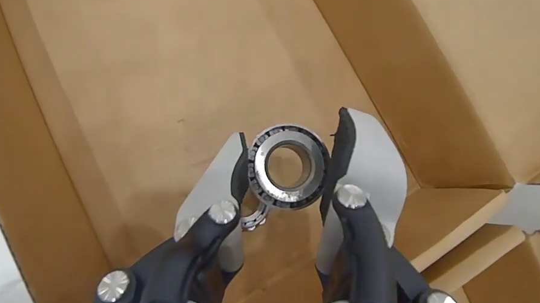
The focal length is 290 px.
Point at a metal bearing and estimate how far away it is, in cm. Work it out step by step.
Position in the image: (299, 140)
Endpoints: (279, 207), (294, 124)
Apparent size = √((294 − 279)² + (207 − 124)²) = 84 px
True size ≈ 3.7 cm
Depth = focal length × true size ÷ apparent size = 290 × 3.7 ÷ 84 = 12.8 cm
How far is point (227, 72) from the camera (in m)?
0.197
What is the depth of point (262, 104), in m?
0.196
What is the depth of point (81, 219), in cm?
16.3
